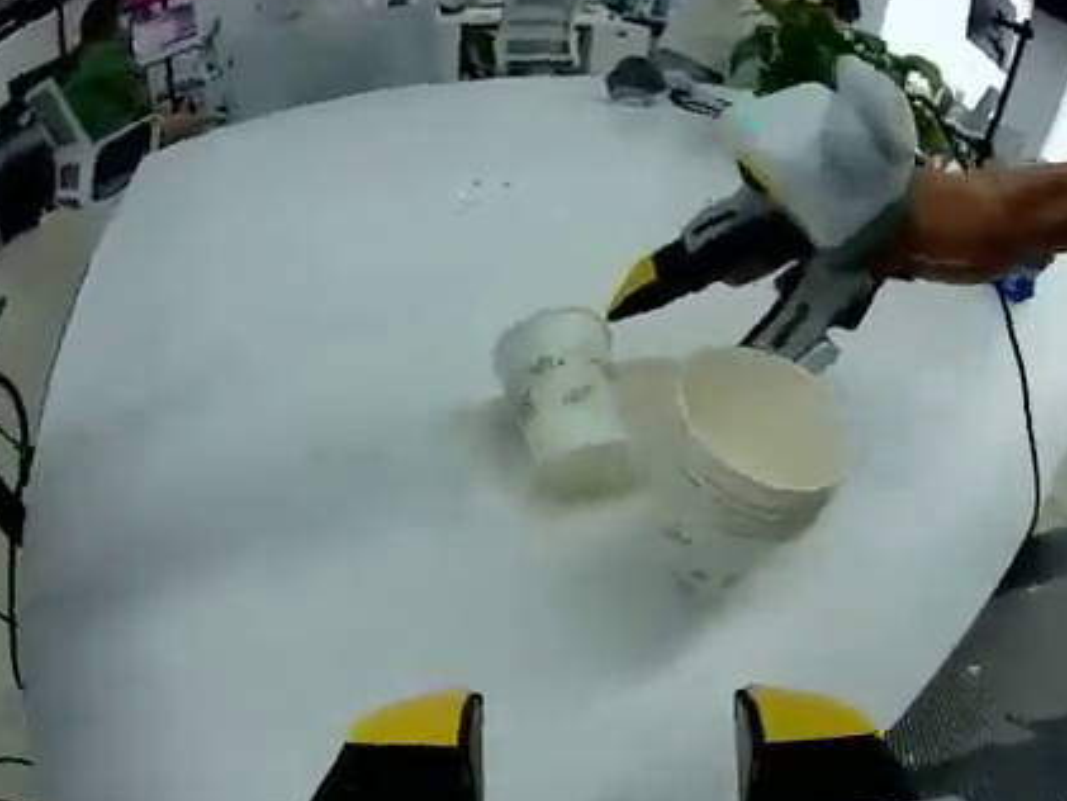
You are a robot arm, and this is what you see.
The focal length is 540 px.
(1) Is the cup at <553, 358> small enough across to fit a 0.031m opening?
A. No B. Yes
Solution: A.
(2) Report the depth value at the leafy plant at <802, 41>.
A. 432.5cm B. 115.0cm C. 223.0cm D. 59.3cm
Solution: D.
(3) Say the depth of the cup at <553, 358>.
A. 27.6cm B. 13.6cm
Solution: A.
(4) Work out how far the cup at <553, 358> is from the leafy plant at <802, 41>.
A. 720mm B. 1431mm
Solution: A.
